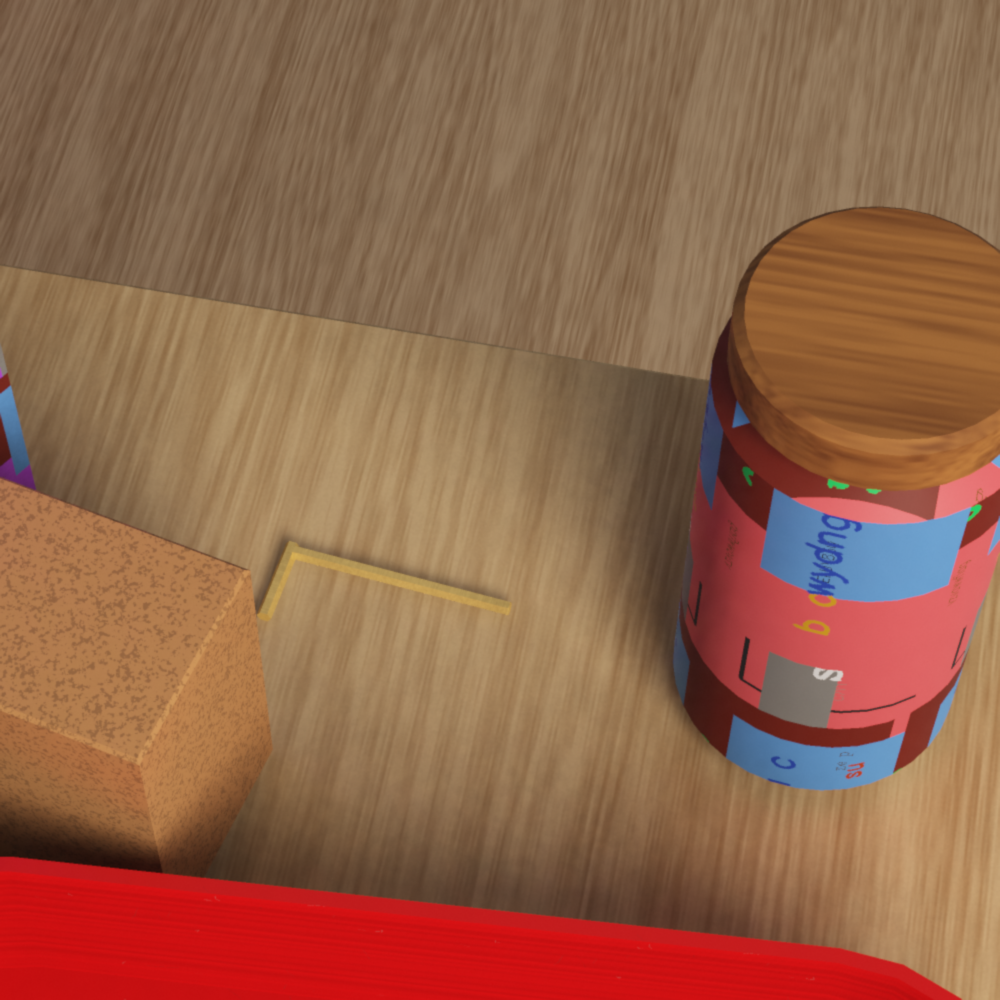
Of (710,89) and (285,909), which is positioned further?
(710,89)

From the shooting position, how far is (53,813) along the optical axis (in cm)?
51.2

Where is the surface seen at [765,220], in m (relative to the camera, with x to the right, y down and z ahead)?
(0.183, -0.192, 1.779)

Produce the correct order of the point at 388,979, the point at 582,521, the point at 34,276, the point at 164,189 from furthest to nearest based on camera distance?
the point at 164,189
the point at 34,276
the point at 582,521
the point at 388,979

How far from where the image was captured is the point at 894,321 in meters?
0.47

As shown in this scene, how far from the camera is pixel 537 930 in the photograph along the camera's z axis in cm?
48.7

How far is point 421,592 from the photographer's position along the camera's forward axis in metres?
0.58

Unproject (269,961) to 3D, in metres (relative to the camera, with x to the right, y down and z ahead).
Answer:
(-0.046, 0.092, 0.514)

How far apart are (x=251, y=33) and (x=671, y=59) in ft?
1.00

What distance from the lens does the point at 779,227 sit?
69.91 inches

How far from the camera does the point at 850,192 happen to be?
179.4 centimetres

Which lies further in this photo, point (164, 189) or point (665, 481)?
point (164, 189)

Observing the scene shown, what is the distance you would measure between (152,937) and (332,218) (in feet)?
4.25

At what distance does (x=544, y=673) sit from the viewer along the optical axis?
22.55 inches

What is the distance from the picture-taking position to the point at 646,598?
58.4 cm

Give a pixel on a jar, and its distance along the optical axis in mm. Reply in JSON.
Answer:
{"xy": [844, 498], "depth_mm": 465}

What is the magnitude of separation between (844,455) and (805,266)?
0.04 metres

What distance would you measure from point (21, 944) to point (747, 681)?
156 mm
